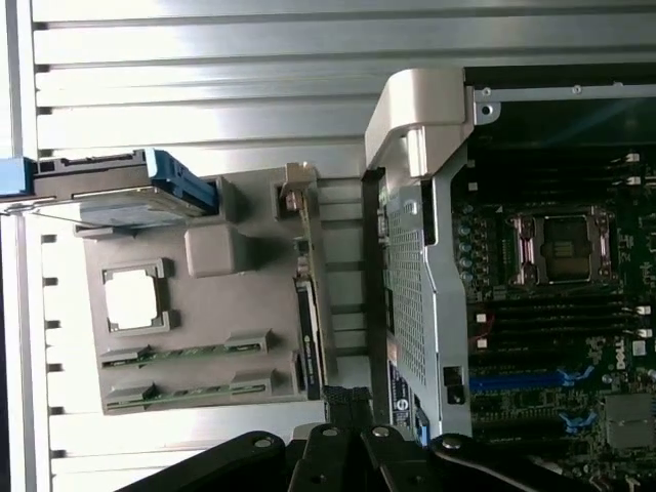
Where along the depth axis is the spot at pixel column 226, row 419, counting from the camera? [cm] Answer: It's about 37.1 centimeters away.
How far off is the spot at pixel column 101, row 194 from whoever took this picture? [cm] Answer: It's 22.4 centimeters away.
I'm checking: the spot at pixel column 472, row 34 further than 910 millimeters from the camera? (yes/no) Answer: No.
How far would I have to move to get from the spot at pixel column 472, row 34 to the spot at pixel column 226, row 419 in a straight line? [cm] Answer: About 43.4 centimeters, straight-line.
